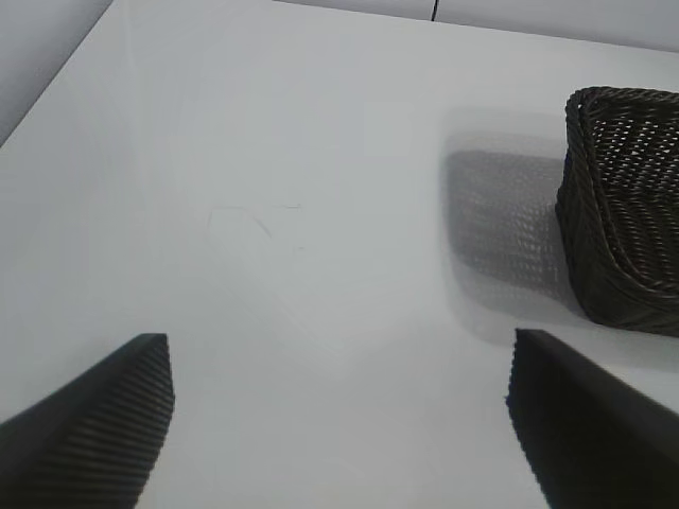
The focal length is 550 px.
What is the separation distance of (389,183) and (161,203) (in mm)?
192

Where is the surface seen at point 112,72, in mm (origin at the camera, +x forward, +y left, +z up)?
(536, 226, 163)

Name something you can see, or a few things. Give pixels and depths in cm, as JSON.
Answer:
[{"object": "basket", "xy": [626, 203], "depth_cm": 48.8}]

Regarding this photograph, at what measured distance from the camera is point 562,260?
0.447m

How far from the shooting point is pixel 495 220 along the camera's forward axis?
0.467 meters

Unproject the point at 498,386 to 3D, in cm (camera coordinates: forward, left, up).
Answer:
(37.7, -10.4, -10.0)

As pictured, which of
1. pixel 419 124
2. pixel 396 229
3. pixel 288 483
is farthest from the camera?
pixel 419 124

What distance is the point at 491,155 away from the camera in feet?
1.685

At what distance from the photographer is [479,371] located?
0.382 metres

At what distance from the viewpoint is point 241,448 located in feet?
1.097

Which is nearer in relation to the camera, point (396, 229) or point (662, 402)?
point (662, 402)

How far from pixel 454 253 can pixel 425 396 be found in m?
0.124

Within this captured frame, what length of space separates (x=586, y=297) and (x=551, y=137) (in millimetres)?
193

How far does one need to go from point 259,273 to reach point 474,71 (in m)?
0.337

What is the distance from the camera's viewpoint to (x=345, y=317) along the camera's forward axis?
0.396 meters

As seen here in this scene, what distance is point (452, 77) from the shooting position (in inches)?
22.76

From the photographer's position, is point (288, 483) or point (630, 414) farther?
point (288, 483)

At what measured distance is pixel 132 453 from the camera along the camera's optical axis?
101mm
